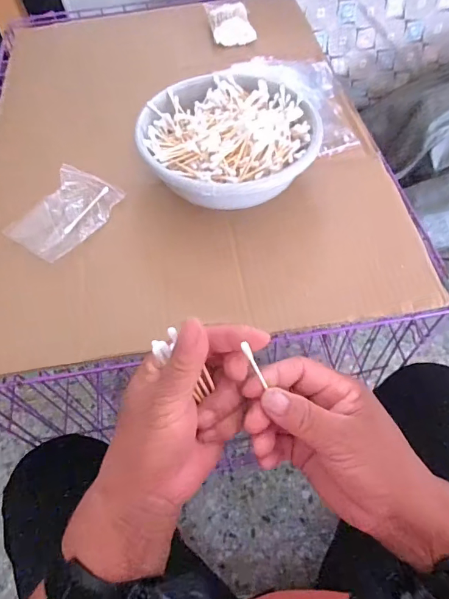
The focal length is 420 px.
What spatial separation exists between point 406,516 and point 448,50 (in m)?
1.013

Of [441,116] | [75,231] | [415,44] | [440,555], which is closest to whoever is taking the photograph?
[440,555]

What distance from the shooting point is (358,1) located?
31.65 inches

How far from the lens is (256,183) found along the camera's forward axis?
408 millimetres

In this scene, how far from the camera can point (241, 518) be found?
82.5 cm

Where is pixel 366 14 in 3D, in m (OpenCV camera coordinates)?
(0.279, -0.559, 0.825)

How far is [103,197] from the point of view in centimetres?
46.4

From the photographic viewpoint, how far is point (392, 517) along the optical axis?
0.255 metres

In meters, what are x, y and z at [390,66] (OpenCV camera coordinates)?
(0.364, -0.510, 0.918)

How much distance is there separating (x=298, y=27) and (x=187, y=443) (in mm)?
684

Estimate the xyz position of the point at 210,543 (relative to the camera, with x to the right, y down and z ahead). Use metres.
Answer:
(-0.027, 0.465, 0.797)

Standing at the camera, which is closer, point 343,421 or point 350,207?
point 343,421

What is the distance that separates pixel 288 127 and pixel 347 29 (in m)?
0.570

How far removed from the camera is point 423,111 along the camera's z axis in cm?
81.2

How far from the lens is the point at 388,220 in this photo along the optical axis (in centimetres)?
45.6

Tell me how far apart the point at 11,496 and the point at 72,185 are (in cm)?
35.1

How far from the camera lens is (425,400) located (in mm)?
524

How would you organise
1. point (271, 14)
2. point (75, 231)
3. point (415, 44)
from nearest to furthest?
point (75, 231), point (271, 14), point (415, 44)

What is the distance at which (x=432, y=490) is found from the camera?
25.1cm

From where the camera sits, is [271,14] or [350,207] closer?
[350,207]

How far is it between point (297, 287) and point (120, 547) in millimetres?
351

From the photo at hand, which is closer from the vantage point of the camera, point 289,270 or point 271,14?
point 289,270

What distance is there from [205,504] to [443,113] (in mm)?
875
